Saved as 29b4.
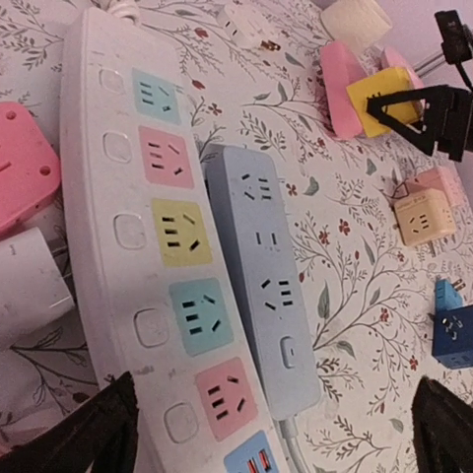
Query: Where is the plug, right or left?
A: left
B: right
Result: A
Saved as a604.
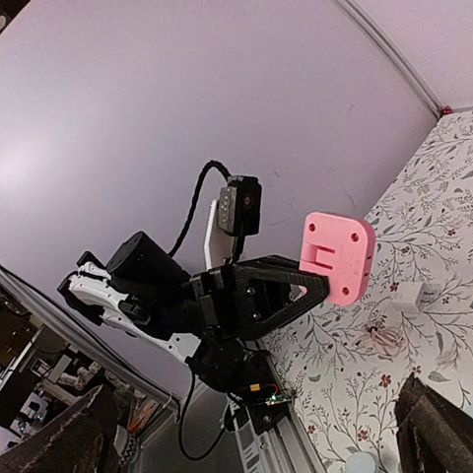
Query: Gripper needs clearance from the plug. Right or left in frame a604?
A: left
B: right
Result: A
